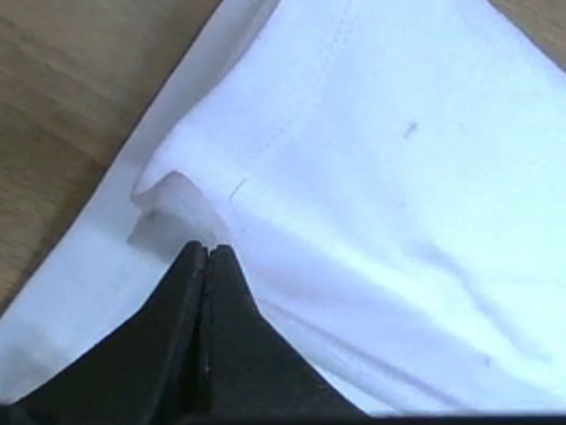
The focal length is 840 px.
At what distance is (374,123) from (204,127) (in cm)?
4.5

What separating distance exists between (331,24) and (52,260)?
86mm

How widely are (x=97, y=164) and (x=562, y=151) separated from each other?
123mm

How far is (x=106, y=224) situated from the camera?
0.191 metres

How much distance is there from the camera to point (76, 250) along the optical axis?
191 mm

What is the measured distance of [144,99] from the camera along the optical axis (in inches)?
7.49

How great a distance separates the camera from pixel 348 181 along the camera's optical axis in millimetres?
208

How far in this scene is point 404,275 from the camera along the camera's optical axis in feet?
0.711

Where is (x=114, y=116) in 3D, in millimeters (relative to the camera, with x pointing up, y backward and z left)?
(22, -189, 38)

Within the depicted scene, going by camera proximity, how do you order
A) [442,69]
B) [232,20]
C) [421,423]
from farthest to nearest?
1. [442,69]
2. [232,20]
3. [421,423]

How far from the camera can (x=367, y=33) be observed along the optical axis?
20.6 centimetres

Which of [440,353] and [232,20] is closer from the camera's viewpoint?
[232,20]

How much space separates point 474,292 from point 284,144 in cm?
6.6

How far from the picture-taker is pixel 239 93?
192 mm

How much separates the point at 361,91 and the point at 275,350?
0.121 m

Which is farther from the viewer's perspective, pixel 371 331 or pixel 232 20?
pixel 371 331

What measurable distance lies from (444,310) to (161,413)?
153 mm

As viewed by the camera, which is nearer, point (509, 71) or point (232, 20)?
point (232, 20)

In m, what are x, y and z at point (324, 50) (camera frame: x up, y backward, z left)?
(0.039, -0.202, -0.010)

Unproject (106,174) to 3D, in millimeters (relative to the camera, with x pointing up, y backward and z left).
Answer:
(9, -191, 41)

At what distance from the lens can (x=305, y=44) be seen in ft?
0.652

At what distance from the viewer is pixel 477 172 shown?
220 millimetres

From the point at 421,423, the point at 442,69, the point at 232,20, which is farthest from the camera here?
the point at 442,69
